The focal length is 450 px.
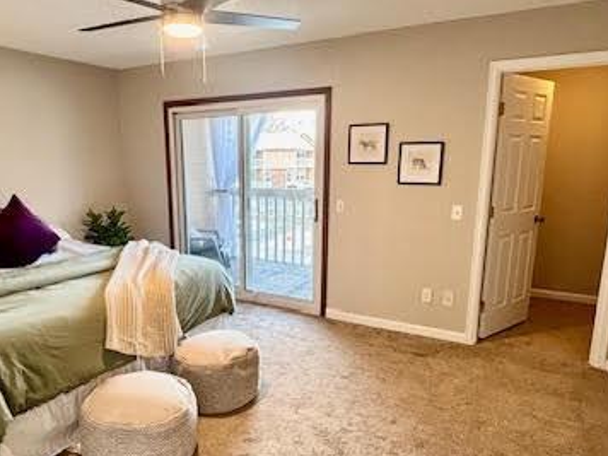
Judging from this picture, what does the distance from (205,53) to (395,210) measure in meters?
2.29

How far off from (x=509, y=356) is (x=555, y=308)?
1441 millimetres

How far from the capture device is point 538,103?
379cm

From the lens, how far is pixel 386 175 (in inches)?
149

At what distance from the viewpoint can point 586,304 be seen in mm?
4713

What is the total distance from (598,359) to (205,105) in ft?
12.6

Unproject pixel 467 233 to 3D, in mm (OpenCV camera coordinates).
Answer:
(1211, 49, 3578)

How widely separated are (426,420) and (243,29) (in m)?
2.97

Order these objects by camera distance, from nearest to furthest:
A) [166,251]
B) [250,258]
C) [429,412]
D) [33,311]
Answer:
[33,311] < [429,412] < [166,251] < [250,258]

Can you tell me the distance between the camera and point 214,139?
4589 millimetres

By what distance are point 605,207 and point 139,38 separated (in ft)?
14.8

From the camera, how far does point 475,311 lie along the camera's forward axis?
11.8 feet

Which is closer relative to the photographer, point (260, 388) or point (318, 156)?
point (260, 388)

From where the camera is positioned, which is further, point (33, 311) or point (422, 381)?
point (422, 381)

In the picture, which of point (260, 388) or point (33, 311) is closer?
point (33, 311)

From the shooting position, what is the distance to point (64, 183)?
4.33 metres

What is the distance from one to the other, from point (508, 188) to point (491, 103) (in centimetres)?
69

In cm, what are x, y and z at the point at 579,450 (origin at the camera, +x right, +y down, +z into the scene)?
(137, 113, 240)

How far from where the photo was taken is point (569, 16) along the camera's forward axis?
313cm

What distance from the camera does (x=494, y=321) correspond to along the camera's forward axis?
150 inches

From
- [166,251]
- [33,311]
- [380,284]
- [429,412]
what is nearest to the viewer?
[33,311]

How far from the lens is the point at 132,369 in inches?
98.1

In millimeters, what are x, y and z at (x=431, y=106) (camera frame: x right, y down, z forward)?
(937, -911, 3579)
